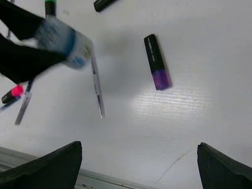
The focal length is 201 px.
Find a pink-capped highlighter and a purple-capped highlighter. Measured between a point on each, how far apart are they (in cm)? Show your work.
Pink-capped highlighter: pixel (10, 94), depth ~ 60.4 cm
Purple-capped highlighter: pixel (156, 62), depth ~ 36.6 cm
Offset across the image ~ 43.3 cm
Depth offset = 60.4 - 36.6 = 23.8 cm
Distance = sqrt(offset across the image**2 + depth offset**2) = sqrt(43.3**2 + 23.8**2) = 49.4 cm
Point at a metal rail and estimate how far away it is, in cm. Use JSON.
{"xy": [147, 188], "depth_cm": 40.0}
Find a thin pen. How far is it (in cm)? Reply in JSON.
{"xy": [97, 84], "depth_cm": 45.1}
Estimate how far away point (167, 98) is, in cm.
37.1
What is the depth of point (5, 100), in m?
0.623
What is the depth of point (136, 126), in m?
0.406
